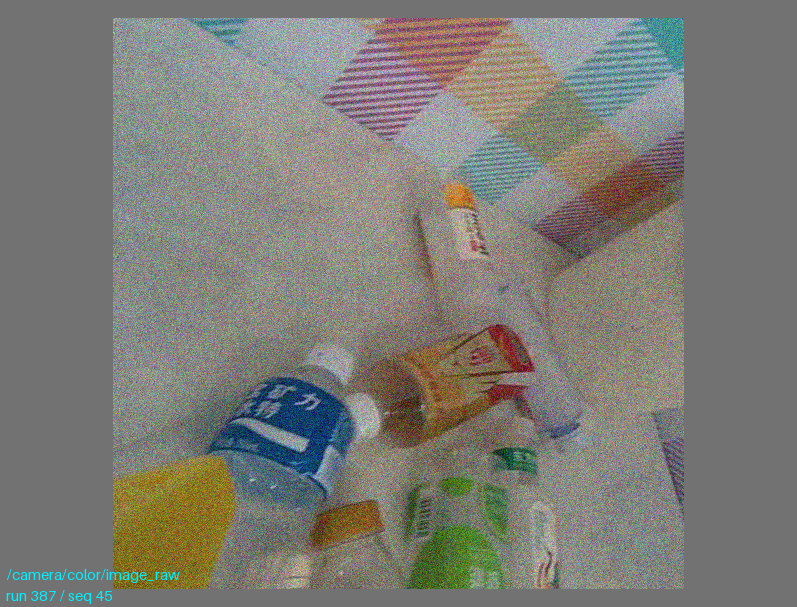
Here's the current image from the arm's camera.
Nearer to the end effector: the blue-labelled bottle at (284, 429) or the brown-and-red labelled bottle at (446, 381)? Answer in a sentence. Of the brown-and-red labelled bottle at (446, 381) and the blue-labelled bottle at (284, 429), the one the claw is nearest to is the blue-labelled bottle.
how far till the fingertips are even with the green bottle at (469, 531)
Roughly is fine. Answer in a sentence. Ignoring sideways offset, the green bottle at (469, 531) is ahead of the fingertips along the approach axis by 13 cm.
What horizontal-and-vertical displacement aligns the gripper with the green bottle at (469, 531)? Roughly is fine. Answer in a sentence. For the TCP to aim directly at the green bottle at (469, 531), the required in-plane correction is 0 cm right and 19 cm down.
